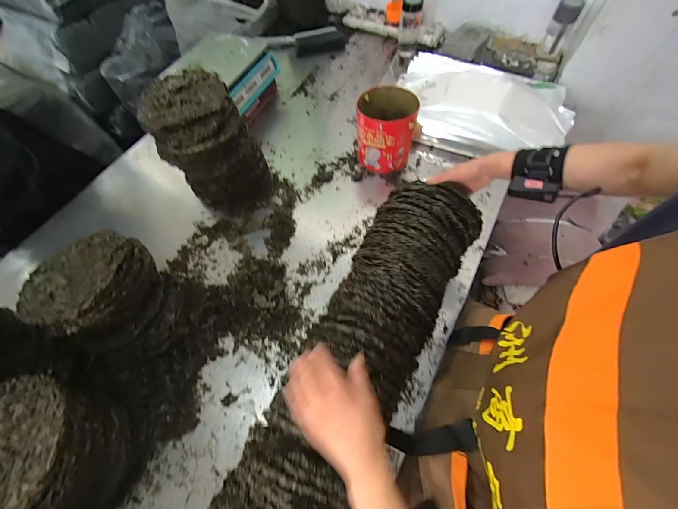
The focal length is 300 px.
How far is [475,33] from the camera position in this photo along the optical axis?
120.1cm

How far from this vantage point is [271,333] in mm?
709

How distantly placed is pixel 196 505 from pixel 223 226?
2.110 feet

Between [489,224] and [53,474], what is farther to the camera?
[489,224]

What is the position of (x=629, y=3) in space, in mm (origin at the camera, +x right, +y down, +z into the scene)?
(875, -757, 896)

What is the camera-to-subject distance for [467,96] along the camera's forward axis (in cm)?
97.3

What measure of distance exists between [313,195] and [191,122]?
1.241 ft

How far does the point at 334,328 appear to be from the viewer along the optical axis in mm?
520

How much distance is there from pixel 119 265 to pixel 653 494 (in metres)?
0.712

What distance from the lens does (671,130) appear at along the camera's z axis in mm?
1005

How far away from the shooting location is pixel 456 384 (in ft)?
1.470

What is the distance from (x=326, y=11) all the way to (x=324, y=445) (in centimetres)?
165.9

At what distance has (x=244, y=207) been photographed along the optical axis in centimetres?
90.4

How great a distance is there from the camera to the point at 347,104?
113.0 centimetres

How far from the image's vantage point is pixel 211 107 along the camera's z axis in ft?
2.148

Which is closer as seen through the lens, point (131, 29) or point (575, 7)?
point (575, 7)

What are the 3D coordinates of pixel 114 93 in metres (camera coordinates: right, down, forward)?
(-1.173, -0.841, 1.554)

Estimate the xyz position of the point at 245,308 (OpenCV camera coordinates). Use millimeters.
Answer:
(-234, 136, 743)

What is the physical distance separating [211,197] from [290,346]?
18.97 inches

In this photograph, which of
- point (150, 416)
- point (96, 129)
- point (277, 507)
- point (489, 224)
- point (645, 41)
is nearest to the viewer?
point (277, 507)

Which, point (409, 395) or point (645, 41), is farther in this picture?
point (645, 41)

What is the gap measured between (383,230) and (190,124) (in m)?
0.485

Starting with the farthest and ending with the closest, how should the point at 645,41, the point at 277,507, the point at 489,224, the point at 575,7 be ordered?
the point at 575,7
the point at 645,41
the point at 489,224
the point at 277,507
